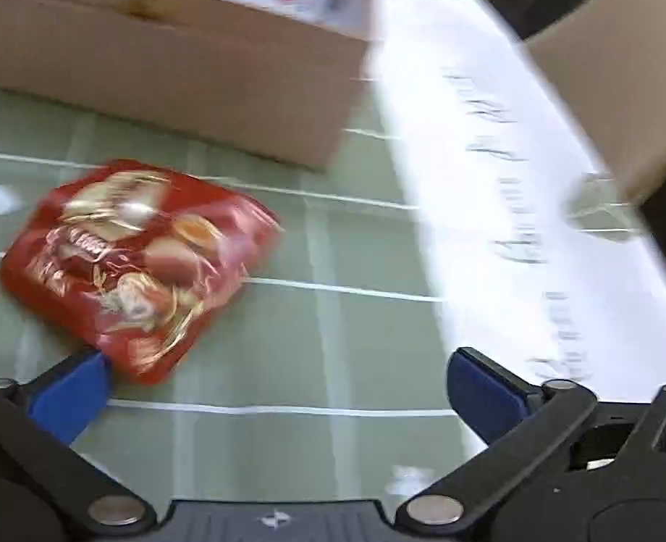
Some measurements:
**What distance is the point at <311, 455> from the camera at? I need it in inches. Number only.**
6.0

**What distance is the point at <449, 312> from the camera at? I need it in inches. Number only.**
8.0

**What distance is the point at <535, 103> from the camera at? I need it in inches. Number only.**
12.5

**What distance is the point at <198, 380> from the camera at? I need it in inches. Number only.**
6.1

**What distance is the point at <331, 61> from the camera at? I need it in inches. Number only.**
7.3

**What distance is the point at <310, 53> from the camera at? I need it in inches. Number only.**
7.2

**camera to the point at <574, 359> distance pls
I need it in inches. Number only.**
8.3

